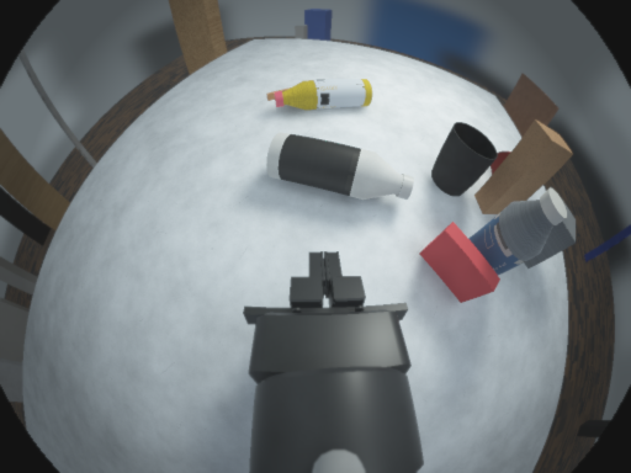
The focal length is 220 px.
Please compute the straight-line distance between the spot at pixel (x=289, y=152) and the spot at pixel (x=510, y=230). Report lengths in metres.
0.240

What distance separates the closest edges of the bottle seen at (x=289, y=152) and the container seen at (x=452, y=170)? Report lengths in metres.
0.063

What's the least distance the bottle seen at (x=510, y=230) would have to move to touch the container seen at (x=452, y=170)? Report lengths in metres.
0.073

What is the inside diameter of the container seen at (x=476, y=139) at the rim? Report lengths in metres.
0.071

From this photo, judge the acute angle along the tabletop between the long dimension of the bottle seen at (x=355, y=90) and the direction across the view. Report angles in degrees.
14

